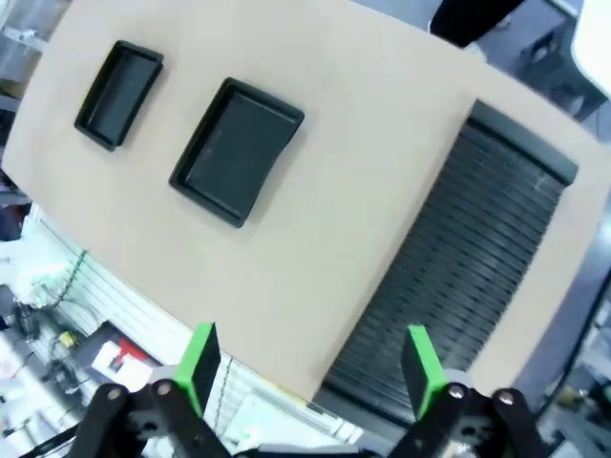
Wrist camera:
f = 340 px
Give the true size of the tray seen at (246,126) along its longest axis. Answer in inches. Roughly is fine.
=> 7 in
